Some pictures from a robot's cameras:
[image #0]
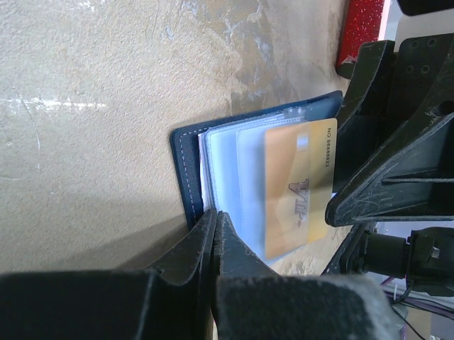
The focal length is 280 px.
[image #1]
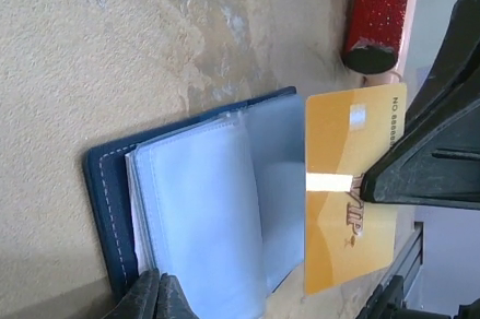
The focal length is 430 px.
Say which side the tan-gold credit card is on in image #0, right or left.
right
